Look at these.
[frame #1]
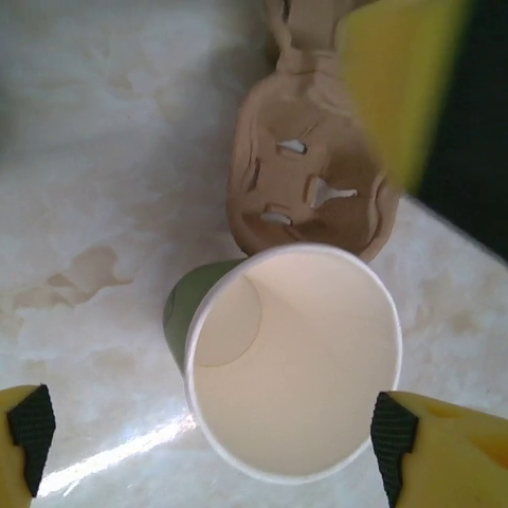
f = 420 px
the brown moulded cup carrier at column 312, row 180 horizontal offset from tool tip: right: 6.4 centimetres
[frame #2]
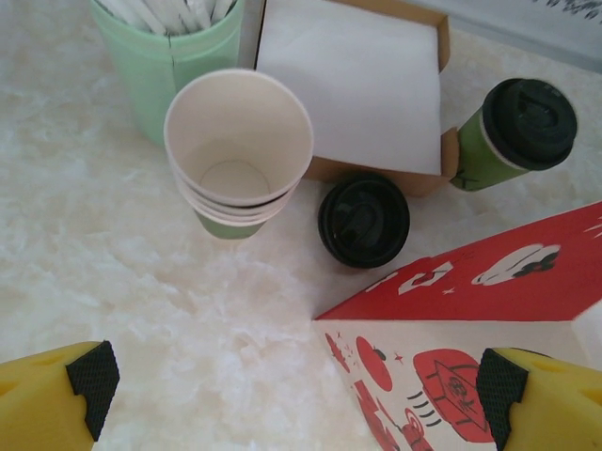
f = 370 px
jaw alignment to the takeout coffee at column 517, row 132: right: 18.4 centimetres, then up: 1.0 centimetres
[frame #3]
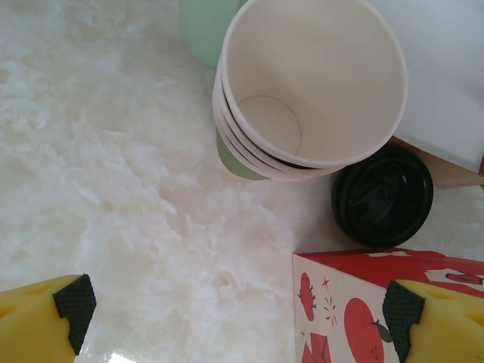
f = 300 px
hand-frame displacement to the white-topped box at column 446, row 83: right: 20.0 centimetres, then up: 3.5 centimetres, then forward: 23.0 centimetres
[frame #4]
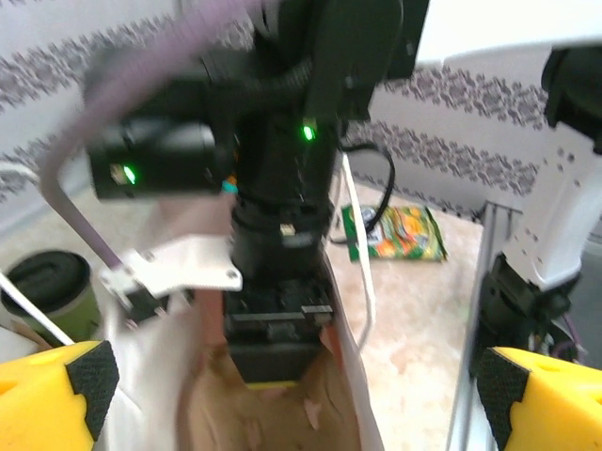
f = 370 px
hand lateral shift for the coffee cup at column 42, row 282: left: 27.2 centimetres
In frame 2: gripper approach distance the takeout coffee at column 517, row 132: 24.4 centimetres
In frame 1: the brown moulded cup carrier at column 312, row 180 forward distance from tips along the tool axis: 19.6 centimetres
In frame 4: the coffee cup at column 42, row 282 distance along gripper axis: 25.5 centimetres
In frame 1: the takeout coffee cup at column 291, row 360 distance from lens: 21.8 centimetres
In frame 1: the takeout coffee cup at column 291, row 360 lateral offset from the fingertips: right: 4.1 centimetres
